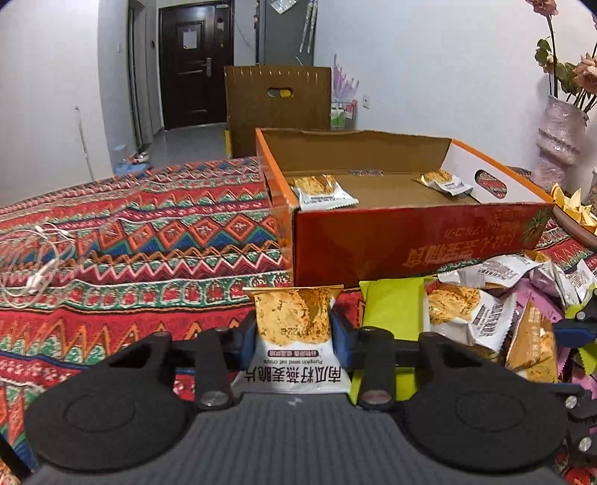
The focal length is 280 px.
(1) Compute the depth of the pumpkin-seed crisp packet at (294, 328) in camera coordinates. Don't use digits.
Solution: Thirteen centimetres.
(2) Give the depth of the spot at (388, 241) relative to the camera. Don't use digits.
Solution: Nineteen centimetres.
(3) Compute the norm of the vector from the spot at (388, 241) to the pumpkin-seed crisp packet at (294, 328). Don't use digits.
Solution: Ten centimetres.
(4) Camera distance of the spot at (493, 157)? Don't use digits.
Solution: Seventy-six centimetres.
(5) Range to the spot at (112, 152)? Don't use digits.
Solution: Two hundred four centimetres.
